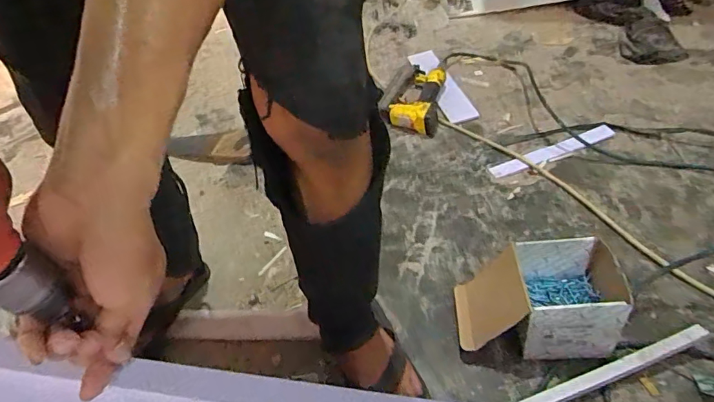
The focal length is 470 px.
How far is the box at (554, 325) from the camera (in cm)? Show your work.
Edge pixels: (453, 299), (633, 299)
Real span ~ 26.8 cm
Span in pixels = 633 - 453 = 180 px
Distance = focal length * real span / span in pixels = 470 * 26.8 / 180 = 70.0 cm
